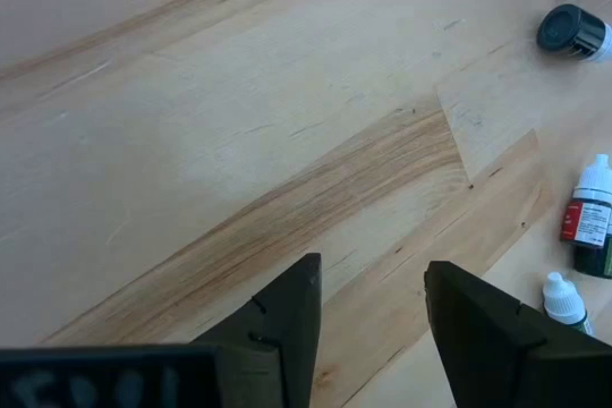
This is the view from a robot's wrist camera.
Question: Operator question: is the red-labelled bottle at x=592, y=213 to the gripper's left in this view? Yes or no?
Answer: no

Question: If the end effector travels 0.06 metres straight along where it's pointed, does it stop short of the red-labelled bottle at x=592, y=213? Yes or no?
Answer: yes

